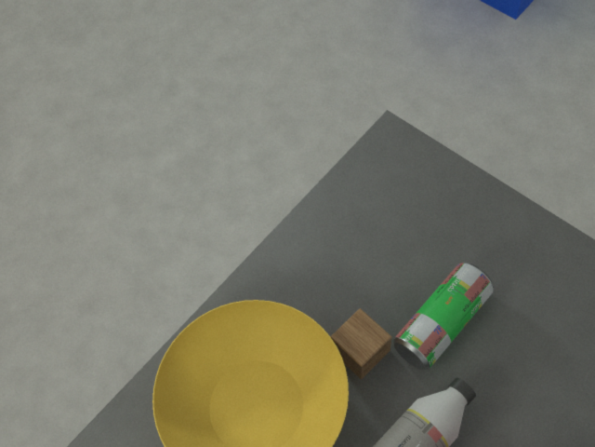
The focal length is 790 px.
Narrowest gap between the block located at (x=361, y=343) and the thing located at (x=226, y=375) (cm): 0.5
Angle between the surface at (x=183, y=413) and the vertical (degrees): 49
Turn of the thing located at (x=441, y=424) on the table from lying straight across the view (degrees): 45
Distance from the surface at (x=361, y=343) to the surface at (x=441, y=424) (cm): 12.6
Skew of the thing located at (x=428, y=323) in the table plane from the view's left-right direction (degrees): 48
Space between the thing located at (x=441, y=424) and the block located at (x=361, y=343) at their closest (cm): 6.7
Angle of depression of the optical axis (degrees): 61
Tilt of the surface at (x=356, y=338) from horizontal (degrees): 0
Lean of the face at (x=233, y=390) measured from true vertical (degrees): 90
